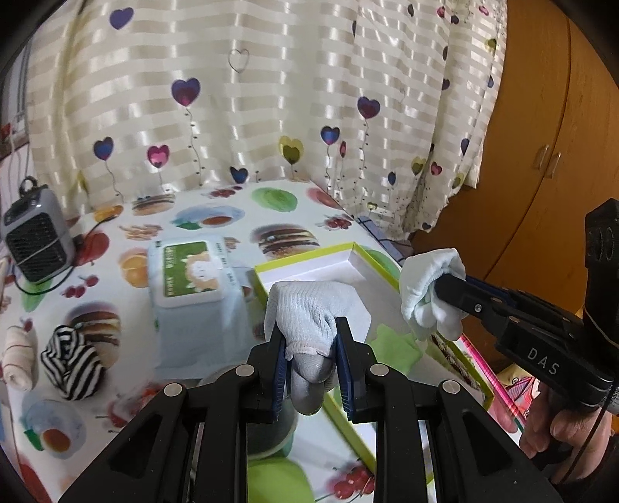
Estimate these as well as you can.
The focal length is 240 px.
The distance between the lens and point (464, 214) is 77.9 centimetres.
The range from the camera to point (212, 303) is 17.7 centimetres.
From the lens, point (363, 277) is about 32.8 centimetres away.
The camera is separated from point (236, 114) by 39.9 centimetres.
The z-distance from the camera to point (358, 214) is 76.5 centimetres.
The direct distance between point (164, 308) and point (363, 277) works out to 25.3 centimetres.
